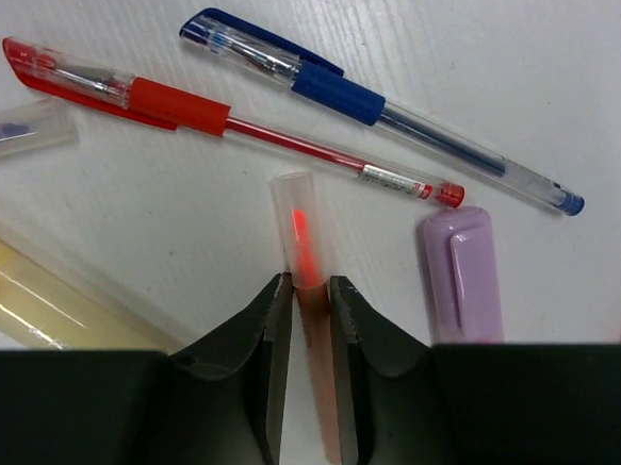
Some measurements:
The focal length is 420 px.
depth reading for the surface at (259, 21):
5 inches
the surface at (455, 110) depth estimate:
6 inches
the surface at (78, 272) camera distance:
6 inches
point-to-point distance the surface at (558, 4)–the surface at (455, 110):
2 inches
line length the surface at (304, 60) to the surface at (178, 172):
2 inches
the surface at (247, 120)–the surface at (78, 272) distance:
3 inches
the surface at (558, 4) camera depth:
5 inches
